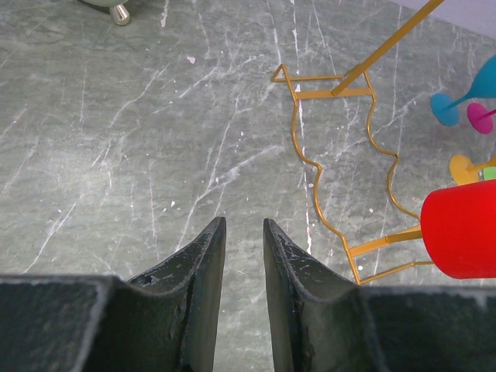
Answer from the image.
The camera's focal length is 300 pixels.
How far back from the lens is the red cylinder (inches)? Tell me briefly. The red cylinder appears at a camera distance of 9.7 inches.
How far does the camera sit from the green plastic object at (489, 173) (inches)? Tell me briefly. The camera sees the green plastic object at (489, 173) at a depth of 23.8 inches.
